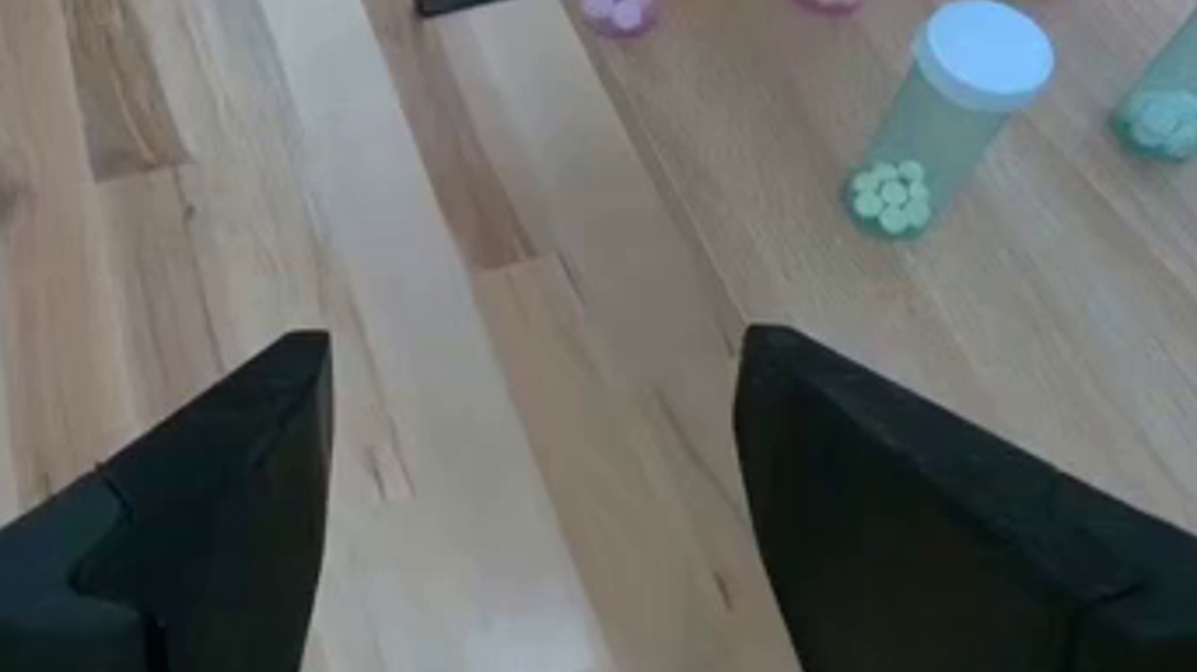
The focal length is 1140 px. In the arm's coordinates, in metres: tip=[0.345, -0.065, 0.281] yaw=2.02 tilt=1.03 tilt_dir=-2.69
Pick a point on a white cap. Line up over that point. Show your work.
White cap: pixel (981, 43)
Going straight down, the gripper lands: below the image
Offset right in the image ≈ 0.105 m
Offset up in the image ≈ 0.119 m
Image right, in the arm's axes = (cos(yaw), sin(yaw)) = (cos(2.02), sin(2.02)) = (-0.434, 0.901)
Image up, in the arm's axes = (-sin(yaw), cos(yaw)) = (-0.901, -0.434)
Move = offset right × image right + offset up × image up = 0.105 × (-0.434, 0.901) + 0.119 × (-0.901, -0.434) = (-0.153, 0.043) m
Target = tip + move = (0.345, -0.065) + (-0.153, 0.043) = (0.192, -0.022) m
Distance to move = √((-0.153)² + 0.043²) = 0.159 m
Lined up already (within 0.02 m)? 0.159 ≥ 0.02, so no
